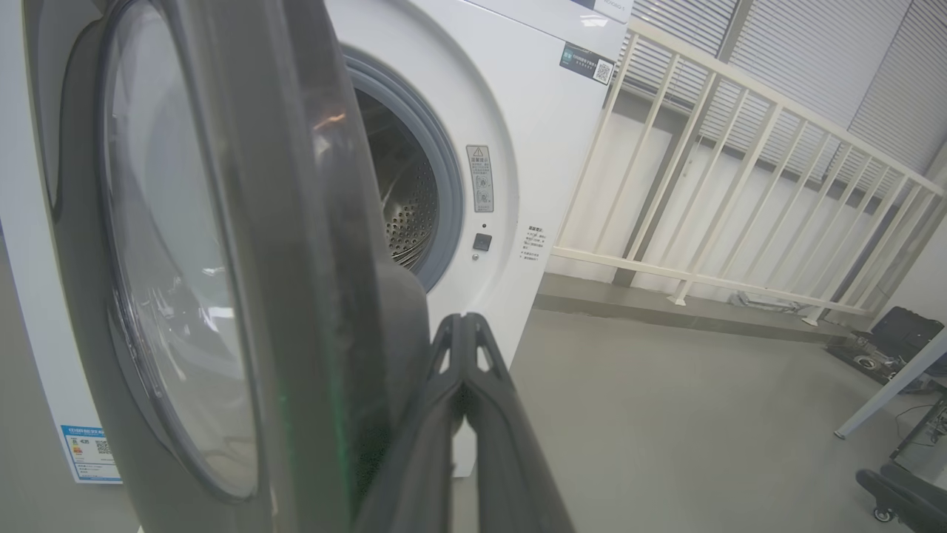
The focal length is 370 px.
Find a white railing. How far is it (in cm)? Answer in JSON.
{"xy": [817, 235], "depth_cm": 167.3}
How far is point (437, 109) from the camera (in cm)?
38.6
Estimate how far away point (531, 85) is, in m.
0.382
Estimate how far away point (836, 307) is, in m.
1.876
